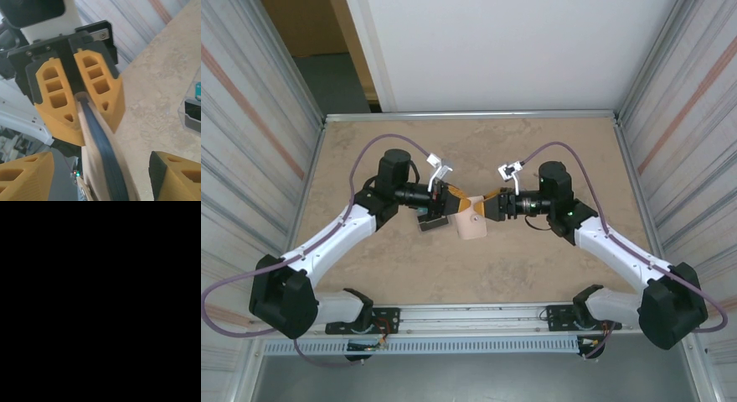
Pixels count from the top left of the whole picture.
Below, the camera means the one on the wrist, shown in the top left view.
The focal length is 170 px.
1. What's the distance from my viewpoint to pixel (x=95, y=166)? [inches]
3.1
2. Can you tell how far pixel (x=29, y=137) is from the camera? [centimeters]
105.8
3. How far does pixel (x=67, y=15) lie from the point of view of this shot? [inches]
5.2
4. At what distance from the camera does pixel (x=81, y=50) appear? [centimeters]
12.8
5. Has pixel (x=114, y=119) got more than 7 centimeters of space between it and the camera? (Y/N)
Y
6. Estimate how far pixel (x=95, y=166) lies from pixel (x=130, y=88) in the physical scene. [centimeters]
51.8
